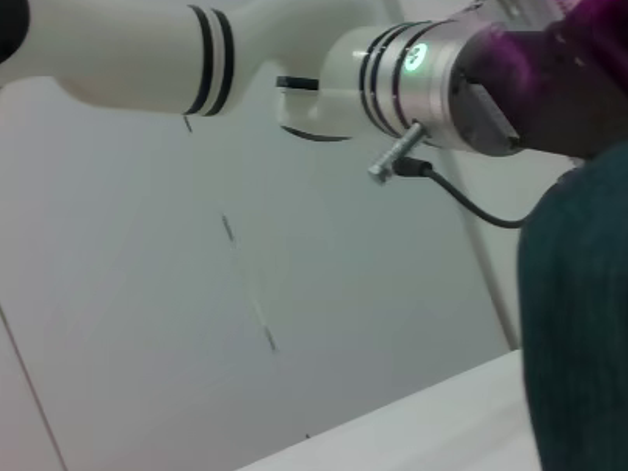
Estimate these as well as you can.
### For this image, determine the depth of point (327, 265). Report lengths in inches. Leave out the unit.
58.4

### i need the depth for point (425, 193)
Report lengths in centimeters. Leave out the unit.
148.5

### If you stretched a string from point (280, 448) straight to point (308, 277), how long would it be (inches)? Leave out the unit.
10.8

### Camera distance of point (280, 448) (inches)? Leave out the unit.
59.0

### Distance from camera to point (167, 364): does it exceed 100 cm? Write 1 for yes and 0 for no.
1

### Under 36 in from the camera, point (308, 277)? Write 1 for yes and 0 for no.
0

